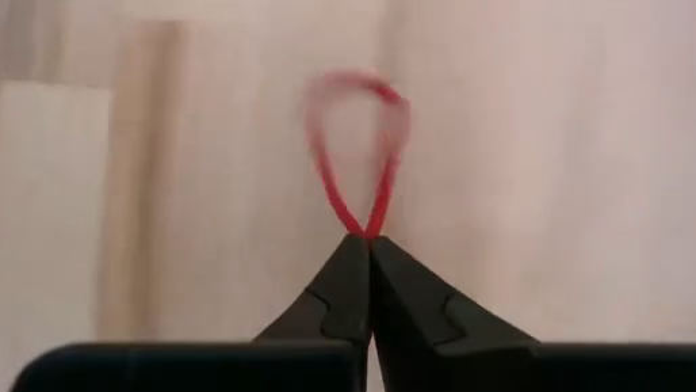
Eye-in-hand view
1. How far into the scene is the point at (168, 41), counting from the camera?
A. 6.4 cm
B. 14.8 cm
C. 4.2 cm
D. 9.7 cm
B.
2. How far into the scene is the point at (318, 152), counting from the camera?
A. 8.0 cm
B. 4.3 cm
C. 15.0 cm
C.
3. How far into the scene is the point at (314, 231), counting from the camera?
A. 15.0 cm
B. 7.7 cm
A.
